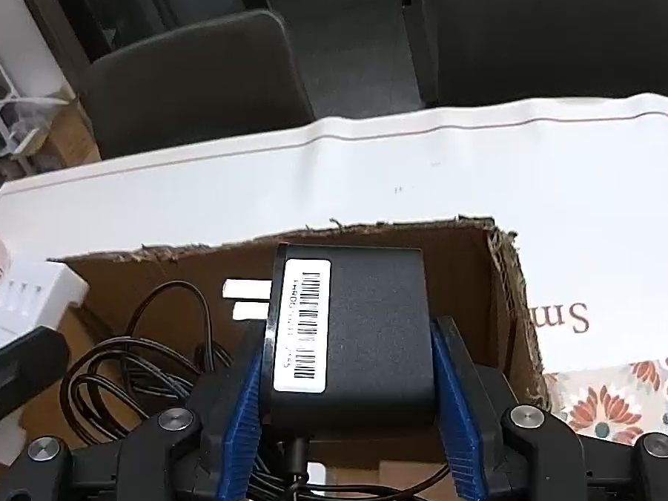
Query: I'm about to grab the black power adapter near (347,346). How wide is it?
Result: 39 mm
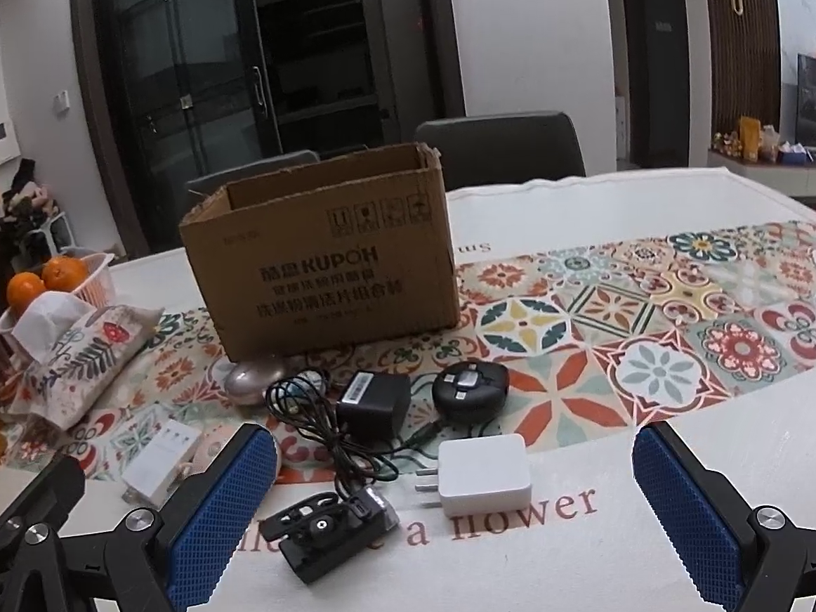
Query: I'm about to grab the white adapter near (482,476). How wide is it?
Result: 53 mm
